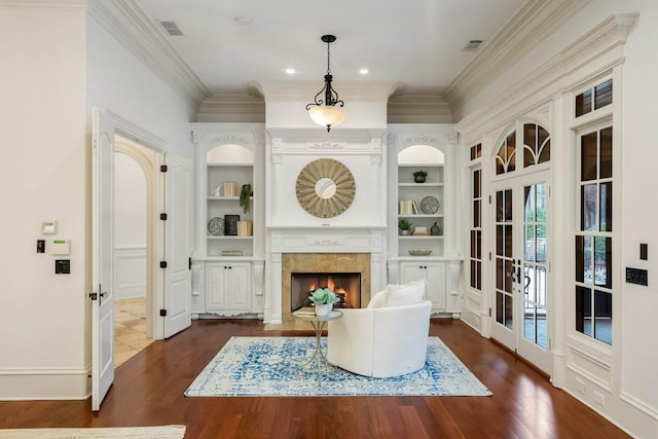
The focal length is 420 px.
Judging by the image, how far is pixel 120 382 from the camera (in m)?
3.95

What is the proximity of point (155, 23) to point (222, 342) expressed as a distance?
3732mm

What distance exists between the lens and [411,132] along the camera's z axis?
6578 millimetres

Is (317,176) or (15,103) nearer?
(15,103)

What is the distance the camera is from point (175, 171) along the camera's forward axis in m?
5.72

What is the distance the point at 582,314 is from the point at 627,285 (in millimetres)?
680

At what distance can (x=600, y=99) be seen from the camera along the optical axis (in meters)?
3.30

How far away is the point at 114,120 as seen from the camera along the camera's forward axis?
3.98m

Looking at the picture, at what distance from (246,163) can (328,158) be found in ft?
4.32

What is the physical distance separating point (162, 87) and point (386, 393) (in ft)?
14.7

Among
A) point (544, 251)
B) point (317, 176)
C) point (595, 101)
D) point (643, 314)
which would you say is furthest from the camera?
point (317, 176)

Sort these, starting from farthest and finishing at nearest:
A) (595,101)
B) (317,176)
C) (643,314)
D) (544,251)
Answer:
(317,176) > (544,251) > (595,101) > (643,314)

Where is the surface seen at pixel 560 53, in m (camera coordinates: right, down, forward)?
(2.01, -1.43, 3.63)

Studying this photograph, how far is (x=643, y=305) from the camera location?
2.83 meters

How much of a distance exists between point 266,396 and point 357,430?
94 cm

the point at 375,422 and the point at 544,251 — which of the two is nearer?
the point at 375,422

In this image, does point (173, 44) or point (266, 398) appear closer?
point (266, 398)

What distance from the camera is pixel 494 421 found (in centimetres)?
318

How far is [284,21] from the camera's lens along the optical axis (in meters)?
4.29

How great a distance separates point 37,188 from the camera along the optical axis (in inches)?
139

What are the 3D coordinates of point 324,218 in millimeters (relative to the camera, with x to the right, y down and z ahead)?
(-70, -15, 6301)

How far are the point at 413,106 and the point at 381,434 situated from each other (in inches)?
214

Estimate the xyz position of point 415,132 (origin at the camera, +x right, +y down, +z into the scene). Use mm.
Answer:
(1365, -1373, 6578)
